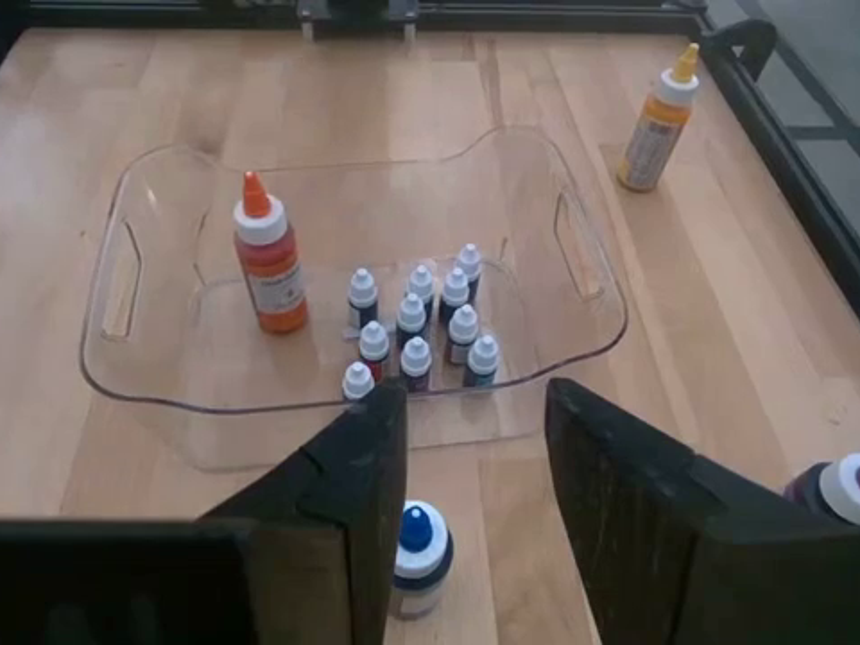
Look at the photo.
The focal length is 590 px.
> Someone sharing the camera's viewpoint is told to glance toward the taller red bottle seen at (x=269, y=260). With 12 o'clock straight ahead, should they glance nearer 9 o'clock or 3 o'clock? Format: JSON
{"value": "9 o'clock"}
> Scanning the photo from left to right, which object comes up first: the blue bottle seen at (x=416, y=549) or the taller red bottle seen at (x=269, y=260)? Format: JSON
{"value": "the taller red bottle"}
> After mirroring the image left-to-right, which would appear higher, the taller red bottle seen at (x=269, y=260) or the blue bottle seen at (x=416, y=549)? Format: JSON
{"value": "the taller red bottle"}
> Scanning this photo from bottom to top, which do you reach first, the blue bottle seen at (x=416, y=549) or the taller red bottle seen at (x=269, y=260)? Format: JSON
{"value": "the blue bottle"}
